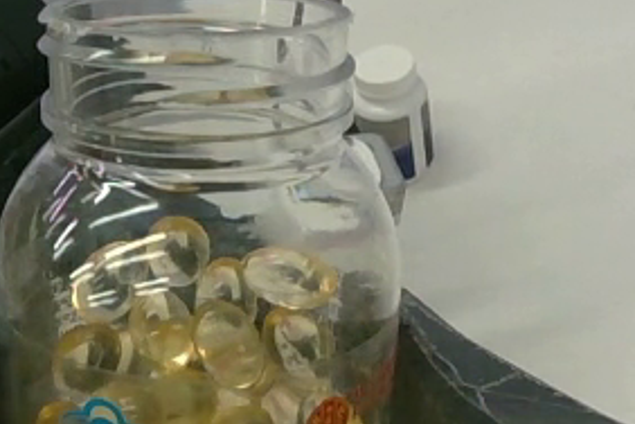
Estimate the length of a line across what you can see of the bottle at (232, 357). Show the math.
Real size ≈ 4.6 cm
Endpoints: (5, 357), (392, 357)
Apparent size = 392 - 5 = 387 px
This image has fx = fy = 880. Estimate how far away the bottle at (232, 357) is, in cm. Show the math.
Distance from the camera = focal length * real size / apparent size = 880 * 4.6 / 387 = 10.5 cm
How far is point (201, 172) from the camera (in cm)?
9.7
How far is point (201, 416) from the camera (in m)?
0.095
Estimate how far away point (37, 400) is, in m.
0.101
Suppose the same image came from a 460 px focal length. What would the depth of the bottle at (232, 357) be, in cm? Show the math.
Distance from the camera = focal length * real size / apparent size = 460 * 4.6 / 387 = 5.5 cm
